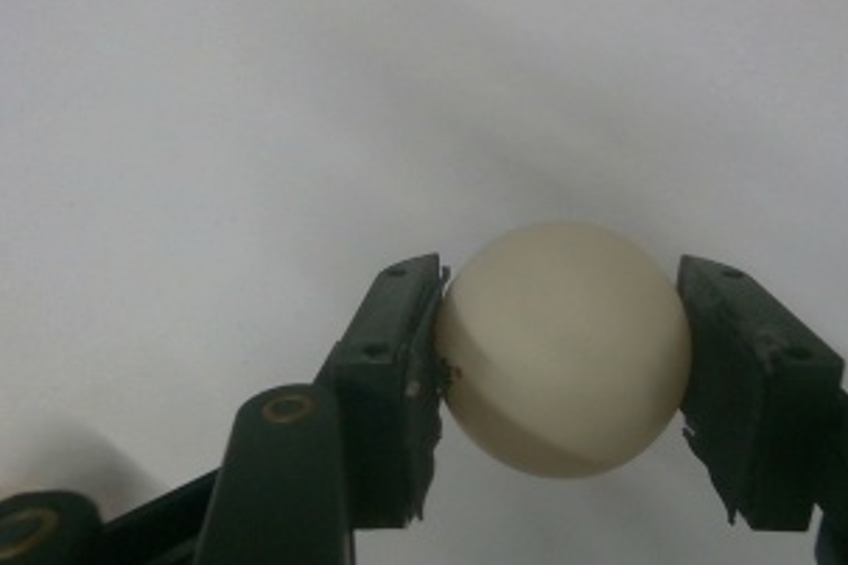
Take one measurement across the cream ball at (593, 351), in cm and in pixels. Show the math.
Actual size: about 3.7 cm
Endpoints: (437, 351), (689, 351)
Size in pixels = 689 - 437 = 252 px
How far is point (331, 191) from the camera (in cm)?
17.6
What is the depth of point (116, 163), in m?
0.175
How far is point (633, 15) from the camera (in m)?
0.194
